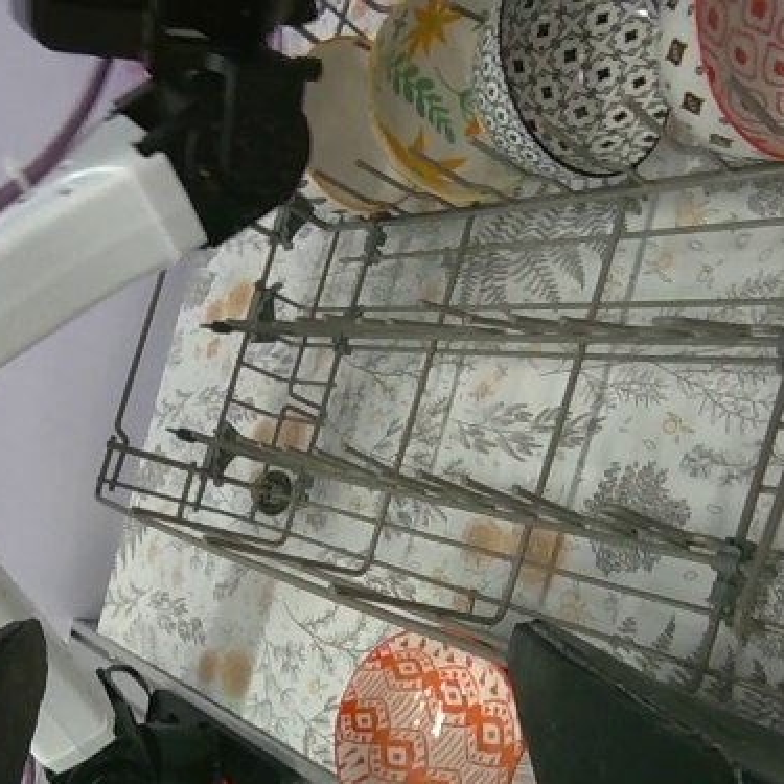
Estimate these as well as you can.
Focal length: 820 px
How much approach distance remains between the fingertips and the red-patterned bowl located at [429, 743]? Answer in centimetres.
12.0
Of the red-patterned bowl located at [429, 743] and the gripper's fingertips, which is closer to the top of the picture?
the gripper's fingertips
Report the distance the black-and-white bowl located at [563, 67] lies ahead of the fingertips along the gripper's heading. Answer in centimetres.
38.7
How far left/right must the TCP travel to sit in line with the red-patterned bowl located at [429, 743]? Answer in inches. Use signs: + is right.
3.4
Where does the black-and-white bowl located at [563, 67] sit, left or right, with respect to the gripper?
right
